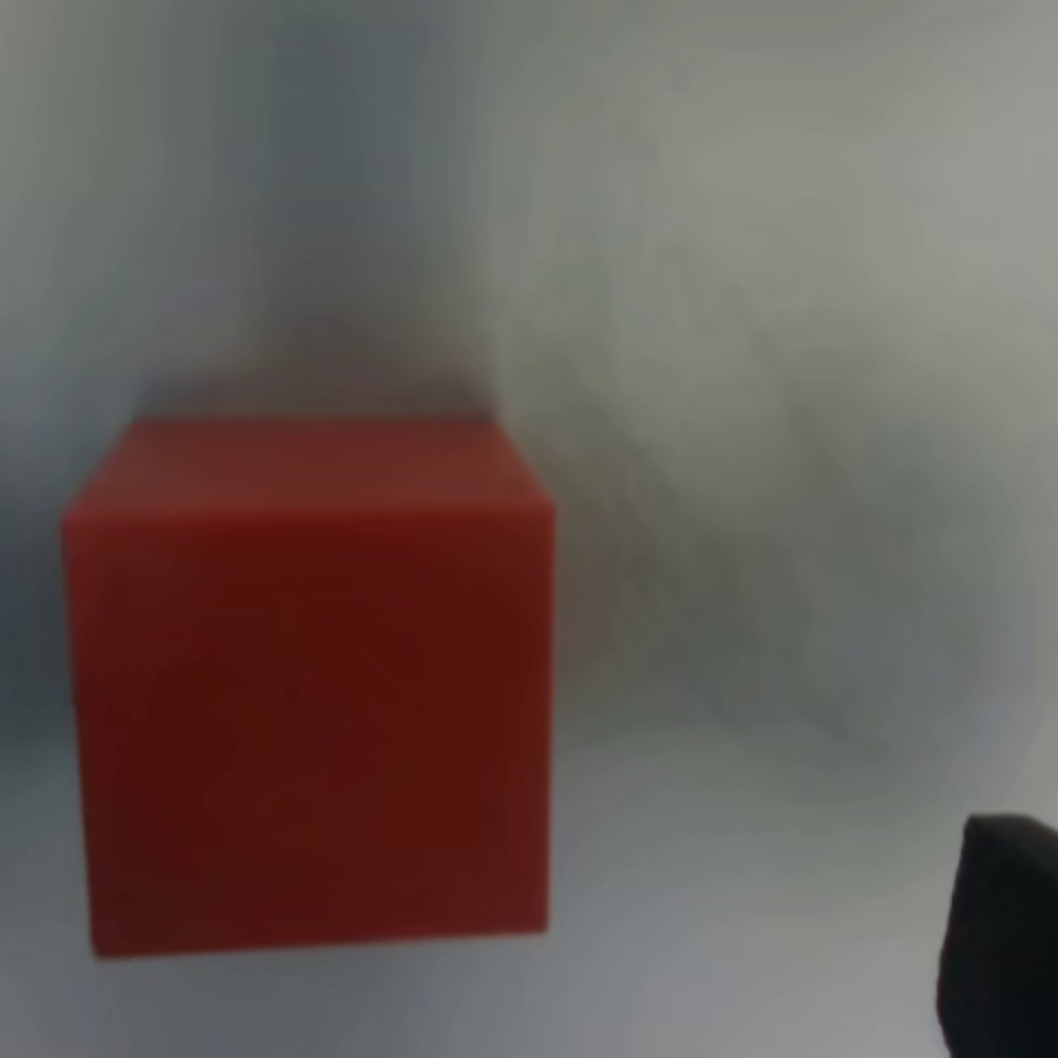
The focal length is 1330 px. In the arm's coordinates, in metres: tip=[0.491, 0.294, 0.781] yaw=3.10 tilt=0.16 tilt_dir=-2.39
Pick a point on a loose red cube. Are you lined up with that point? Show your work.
Loose red cube: at (307, 684)
Going straight down, the gripper lands at: (463, 863)
Offset right in the image ≈ -0.014 m
Offset up in the image ≈ 0.020 m
Image right, in the arm's axes = (cos(yaw), sin(yaw)) = (cos(3.10), sin(3.10)) = (-0.999, 0.042)
Image up, in the arm's axes = (-sin(yaw), cos(yaw)) = (-0.042, -0.999)
Move = offset right × image right + offset up × image up = -0.014 × (-0.999, 0.042) + 0.020 × (-0.042, -0.999) = (0.013, -0.021) m
Target = tip + move = (0.491, 0.294) + (0.013, -0.021) = (0.504, 0.273) m
Distance to move = √(0.013² + (-0.021)²) = 0.025 m
Lined up (within 0.02 m)? 0.025 ≥ 0.02, so no
